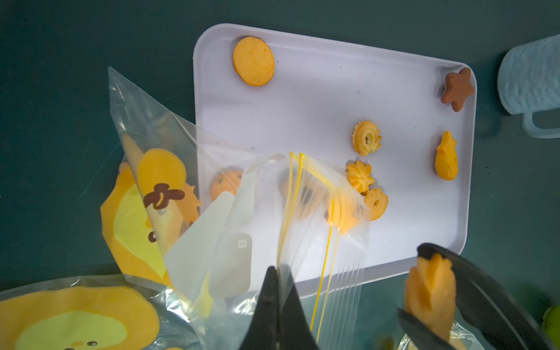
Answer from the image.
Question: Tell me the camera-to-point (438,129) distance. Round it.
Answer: 28 centimetres, roughly.

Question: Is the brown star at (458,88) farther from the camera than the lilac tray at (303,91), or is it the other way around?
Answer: I think the brown star.

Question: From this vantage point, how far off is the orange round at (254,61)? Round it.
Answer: The depth is 19 centimetres.

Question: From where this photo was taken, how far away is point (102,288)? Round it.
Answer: Maybe 17 centimetres.

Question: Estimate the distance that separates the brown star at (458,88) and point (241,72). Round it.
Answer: My estimate is 29 centimetres.

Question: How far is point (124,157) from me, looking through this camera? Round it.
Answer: It's about 17 centimetres away.

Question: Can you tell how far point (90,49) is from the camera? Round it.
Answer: That's 16 centimetres.

